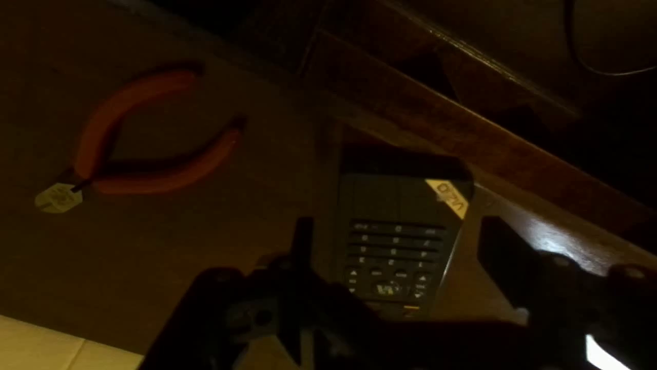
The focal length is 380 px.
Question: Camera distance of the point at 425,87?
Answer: Along the camera's viewing axis, the point at 425,87 is 268 millimeters out.

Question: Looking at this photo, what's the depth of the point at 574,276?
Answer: The estimated depth of the point at 574,276 from the camera is 112 millimeters.

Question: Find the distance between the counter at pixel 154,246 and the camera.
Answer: The camera is separated from the counter at pixel 154,246 by 224 millimeters.

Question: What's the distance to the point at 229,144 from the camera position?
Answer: The depth of the point at 229,144 is 164 millimeters.

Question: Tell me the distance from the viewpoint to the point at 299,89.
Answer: The point at 299,89 lies at roughly 157 millimeters from the camera.

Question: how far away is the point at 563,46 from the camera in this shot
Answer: The point at 563,46 is at a depth of 375 millimeters.

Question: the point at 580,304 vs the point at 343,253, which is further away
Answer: Seen from the camera, of the point at 580,304 and the point at 343,253 the further one is the point at 343,253.

